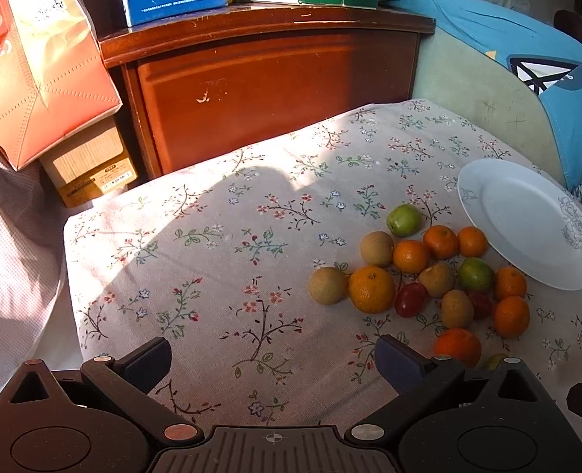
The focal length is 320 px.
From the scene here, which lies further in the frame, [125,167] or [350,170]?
[125,167]

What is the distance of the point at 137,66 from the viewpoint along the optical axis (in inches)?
10.50

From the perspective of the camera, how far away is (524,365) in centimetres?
7.9

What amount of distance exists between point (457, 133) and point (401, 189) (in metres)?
0.195

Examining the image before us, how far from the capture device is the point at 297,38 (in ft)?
1.089

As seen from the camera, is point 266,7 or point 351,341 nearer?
point 351,341

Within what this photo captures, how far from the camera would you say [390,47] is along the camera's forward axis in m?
0.414

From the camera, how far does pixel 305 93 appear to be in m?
0.395

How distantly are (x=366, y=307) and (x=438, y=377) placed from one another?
0.130 meters

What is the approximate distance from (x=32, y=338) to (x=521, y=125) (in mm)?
808

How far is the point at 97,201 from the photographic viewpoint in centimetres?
44.3

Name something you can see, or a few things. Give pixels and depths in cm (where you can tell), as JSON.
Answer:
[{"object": "wooden cabinet", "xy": [275, 91], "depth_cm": 36.8}, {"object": "big orange", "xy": [372, 288], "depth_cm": 20.7}, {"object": "orange bag", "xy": [22, 61]}]

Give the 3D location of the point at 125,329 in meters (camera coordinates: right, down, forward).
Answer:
(-0.119, 0.065, 0.201)

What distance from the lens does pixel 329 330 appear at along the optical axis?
211 millimetres

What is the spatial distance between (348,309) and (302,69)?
303mm

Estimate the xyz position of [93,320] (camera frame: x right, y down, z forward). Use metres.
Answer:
(-0.151, 0.062, 0.205)

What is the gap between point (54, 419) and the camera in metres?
0.049

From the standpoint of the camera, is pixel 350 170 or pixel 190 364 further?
pixel 350 170
